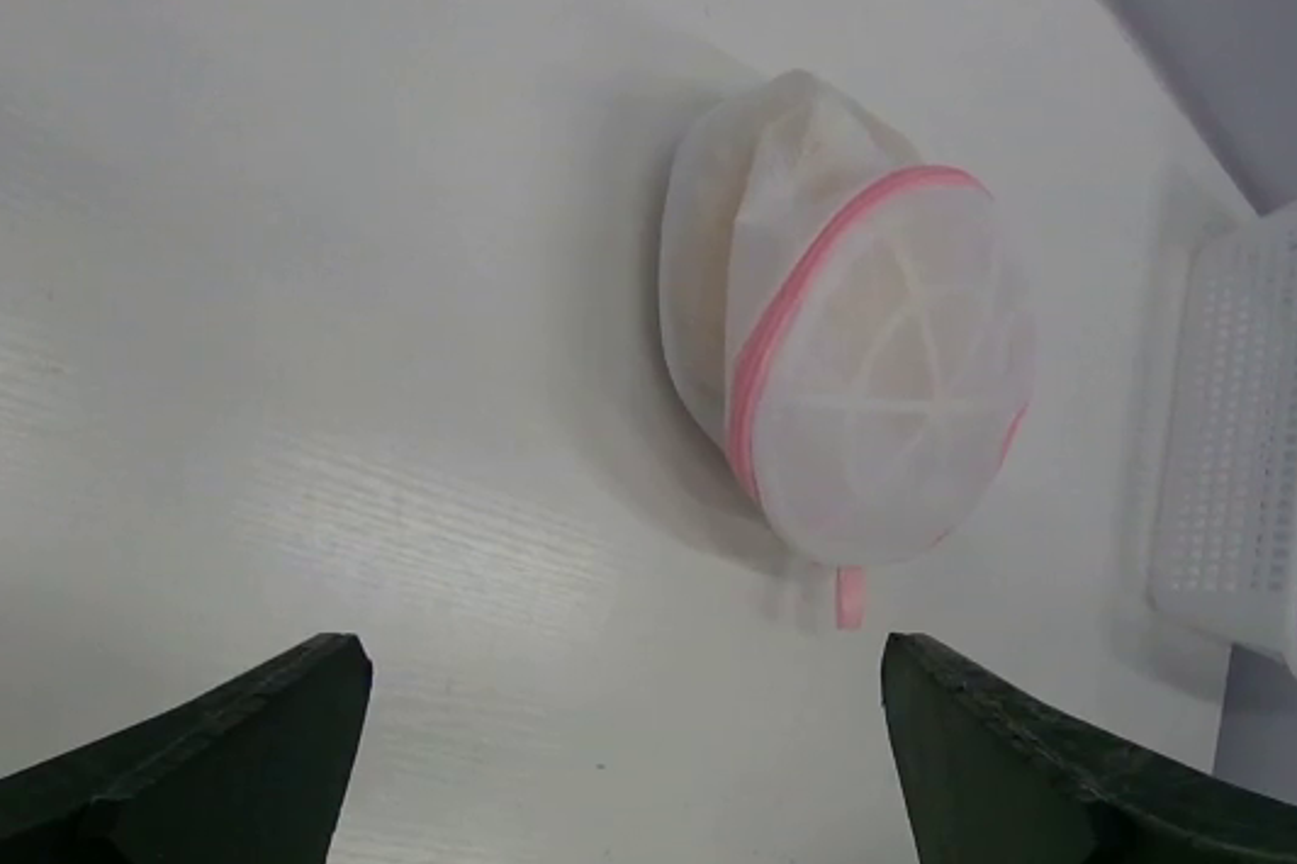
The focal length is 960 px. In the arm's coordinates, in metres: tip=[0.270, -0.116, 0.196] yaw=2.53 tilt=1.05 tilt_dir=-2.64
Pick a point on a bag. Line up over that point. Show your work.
Bag: at (850, 334)
Where the gripper would land: (269, 603)
Offset right in the image ≈ 0.164 m
Offset up in the image ≈ 0.090 m
Image right, in the arm's axes = (cos(yaw), sin(yaw)) = (cos(2.53), sin(2.53)) = (-0.819, 0.574)
Image up, in the arm's axes = (-sin(yaw), cos(yaw)) = (-0.574, -0.819)
Move = offset right × image right + offset up × image up = 0.164 × (-0.819, 0.574) + 0.090 × (-0.574, -0.819) = (-0.186, 0.020) m
Target = tip + move = (0.270, -0.116) + (-0.186, 0.020) = (0.084, -0.096) m
Length of the move = √((-0.186)² + 0.020²) = 0.187 m
Lined up already (within 0.02 m)? 0.187 ≥ 0.02, so no
